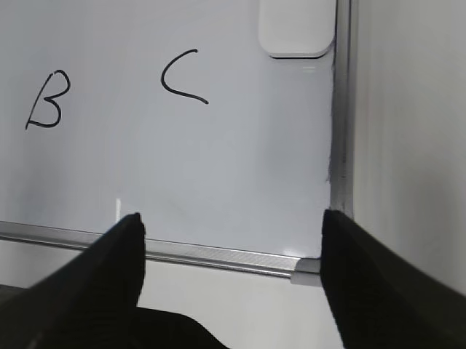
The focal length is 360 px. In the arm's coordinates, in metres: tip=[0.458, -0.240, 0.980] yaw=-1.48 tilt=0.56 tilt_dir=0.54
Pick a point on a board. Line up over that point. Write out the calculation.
Board: pixel (207, 143)
Where the gripper would land: (284, 205)
Error right in the image ~ -0.069 m
Error up in the image ~ 0.057 m
Image right, in the arm's axes = (cos(yaw), sin(yaw)) = (cos(-1.48), sin(-1.48)) = (0.091, -0.996)
Image up, in the arm's axes = (-sin(yaw), cos(yaw)) = (0.996, 0.091)
Move = error right * image right + error up * image up = -0.069 * (0.091, -0.996) + 0.057 * (0.996, 0.091) = (0.050, 0.074) m
New position = tip + move = (0.458, -0.240) + (0.050, 0.074) = (0.508, -0.166) m
Distance to move = sqrt(0.050**2 + 0.074**2) = 0.089 m
Lined up before the move (within 0.02 m)? 0.089 >= 0.02, so no
